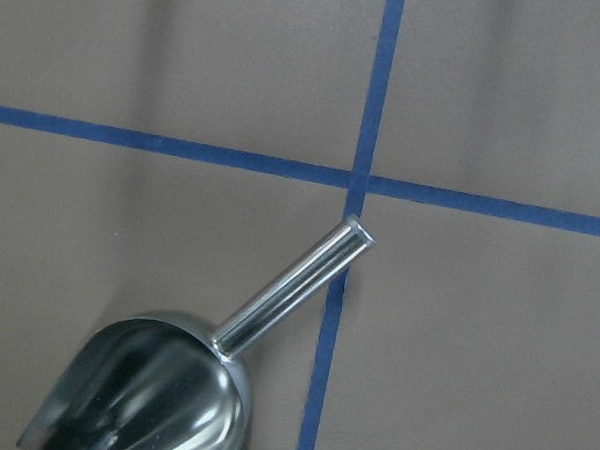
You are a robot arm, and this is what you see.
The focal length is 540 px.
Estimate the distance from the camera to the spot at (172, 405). About 28.3 centimetres
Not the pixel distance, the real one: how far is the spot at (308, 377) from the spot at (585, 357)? About 15.8 centimetres
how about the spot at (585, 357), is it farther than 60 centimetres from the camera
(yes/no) No
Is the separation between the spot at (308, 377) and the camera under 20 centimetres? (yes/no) No
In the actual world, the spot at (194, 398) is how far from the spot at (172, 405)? About 1.3 centimetres
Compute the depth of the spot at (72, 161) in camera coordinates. About 31.8 centimetres
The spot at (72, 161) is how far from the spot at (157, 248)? About 7.3 centimetres
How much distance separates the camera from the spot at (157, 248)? About 31.7 centimetres
